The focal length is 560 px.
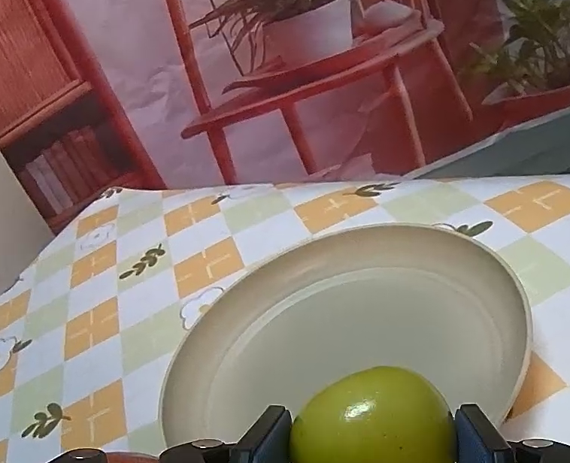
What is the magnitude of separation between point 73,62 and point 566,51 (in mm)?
872

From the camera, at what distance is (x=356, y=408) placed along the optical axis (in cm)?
12.5

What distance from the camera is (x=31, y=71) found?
0.78 metres

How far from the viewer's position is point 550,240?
0.31m

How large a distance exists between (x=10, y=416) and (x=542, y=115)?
1.02 m

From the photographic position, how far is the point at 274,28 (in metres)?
0.84

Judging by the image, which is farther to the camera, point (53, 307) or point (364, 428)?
point (53, 307)

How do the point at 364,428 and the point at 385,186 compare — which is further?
the point at 385,186

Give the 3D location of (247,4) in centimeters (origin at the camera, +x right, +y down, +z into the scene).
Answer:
(-6.6, -34.7, 81.4)

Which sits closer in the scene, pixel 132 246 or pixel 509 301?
pixel 509 301

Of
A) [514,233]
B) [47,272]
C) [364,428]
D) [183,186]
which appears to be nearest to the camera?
[364,428]

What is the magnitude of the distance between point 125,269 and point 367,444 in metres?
0.42

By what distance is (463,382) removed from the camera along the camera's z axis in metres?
0.25

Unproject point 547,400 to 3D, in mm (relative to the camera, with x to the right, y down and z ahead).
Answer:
(117, 76, 225)

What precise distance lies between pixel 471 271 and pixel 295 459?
0.19 m

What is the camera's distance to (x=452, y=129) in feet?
3.22

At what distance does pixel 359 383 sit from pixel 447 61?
0.90 m

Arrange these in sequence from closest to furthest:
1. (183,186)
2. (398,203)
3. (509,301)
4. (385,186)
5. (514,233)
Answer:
(509,301), (514,233), (398,203), (385,186), (183,186)

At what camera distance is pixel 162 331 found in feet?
1.30

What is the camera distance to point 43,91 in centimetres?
79.3

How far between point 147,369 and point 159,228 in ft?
0.65

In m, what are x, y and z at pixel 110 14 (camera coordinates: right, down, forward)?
(-0.268, -0.325, 0.771)

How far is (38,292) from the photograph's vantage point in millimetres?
543
